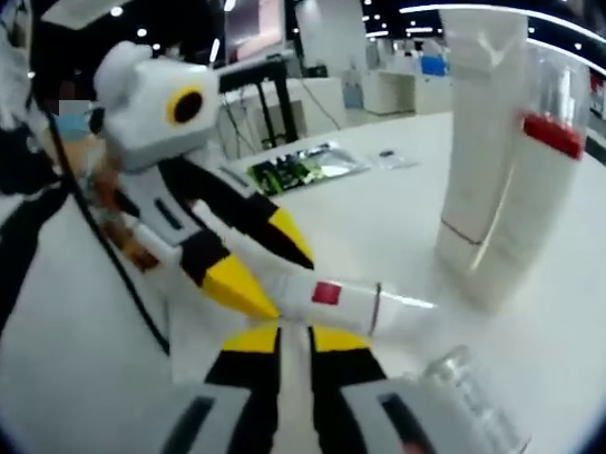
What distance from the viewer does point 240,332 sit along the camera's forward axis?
0.489 feet

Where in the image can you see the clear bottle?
(473, 397)

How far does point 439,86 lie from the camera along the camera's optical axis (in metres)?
1.886

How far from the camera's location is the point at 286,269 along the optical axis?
0.190 meters

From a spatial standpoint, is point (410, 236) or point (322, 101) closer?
point (410, 236)

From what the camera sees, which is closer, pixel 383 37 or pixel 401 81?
pixel 401 81

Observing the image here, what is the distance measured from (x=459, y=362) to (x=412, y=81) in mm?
3943

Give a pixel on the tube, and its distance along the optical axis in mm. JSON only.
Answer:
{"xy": [328, 294], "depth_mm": 130}

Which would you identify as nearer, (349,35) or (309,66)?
(349,35)

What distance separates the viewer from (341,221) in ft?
0.742

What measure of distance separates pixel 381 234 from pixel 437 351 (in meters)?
0.116

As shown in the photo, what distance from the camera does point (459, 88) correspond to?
0.315ft

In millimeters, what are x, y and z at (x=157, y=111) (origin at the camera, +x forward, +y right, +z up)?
(100, -81, 65)

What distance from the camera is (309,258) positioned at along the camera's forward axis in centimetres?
16.4

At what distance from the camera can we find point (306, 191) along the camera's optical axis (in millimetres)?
280

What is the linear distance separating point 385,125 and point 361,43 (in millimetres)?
4272

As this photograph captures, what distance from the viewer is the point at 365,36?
3125 millimetres

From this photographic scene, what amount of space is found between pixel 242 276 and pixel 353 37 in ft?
15.467

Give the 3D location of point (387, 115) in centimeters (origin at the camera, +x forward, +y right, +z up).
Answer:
(307.8, 128.8, 169.0)
